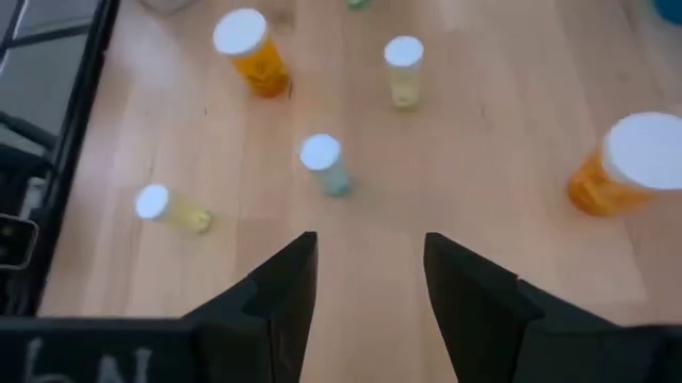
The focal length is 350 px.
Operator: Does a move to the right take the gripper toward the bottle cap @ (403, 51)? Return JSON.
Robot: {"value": true}
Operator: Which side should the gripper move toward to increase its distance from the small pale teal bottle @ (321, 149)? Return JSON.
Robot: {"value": "right"}
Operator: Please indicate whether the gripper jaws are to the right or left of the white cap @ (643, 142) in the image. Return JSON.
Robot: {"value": "left"}
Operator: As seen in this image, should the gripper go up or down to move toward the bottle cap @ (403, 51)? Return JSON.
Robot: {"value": "up"}
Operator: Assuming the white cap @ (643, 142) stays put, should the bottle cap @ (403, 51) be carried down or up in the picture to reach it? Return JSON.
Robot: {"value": "down"}
